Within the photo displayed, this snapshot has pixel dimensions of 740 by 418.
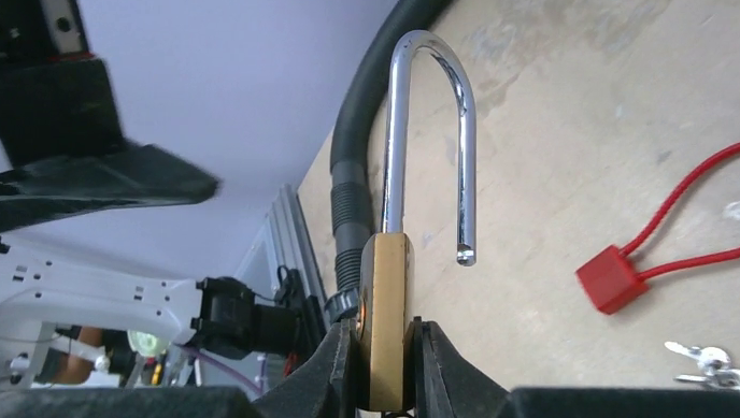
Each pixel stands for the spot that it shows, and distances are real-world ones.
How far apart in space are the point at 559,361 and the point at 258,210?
0.654 metres

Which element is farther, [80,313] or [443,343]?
[80,313]

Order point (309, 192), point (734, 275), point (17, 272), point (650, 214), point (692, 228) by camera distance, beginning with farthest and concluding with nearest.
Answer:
point (309, 192) → point (17, 272) → point (650, 214) → point (692, 228) → point (734, 275)

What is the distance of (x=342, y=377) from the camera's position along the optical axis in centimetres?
8.9

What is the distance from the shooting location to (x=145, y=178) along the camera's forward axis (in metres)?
0.202

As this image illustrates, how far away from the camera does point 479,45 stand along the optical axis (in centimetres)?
48.9

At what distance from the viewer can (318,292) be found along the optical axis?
0.648 m

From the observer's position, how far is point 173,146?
75.2 cm

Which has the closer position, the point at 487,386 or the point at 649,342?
the point at 487,386

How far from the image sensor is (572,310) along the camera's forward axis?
31.5 centimetres

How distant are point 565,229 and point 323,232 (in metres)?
0.401

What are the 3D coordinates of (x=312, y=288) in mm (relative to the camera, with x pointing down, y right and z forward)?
(112, -80, 658)

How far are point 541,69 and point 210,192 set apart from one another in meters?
0.321

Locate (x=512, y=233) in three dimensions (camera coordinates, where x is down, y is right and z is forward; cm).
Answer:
(2.1, 11.8, 37.9)

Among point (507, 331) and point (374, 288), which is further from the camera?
point (507, 331)

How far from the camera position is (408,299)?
0.121 metres

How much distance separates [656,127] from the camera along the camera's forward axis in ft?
0.985

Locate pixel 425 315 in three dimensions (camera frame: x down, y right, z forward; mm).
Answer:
(102, 53, 442)

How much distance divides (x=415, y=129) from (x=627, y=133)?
10.42 inches

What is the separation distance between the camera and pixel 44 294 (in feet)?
1.521

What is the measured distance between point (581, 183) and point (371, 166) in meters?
0.313

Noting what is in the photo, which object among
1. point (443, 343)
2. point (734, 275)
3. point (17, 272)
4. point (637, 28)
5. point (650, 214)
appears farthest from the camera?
point (17, 272)

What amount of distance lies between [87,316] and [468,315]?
390 millimetres
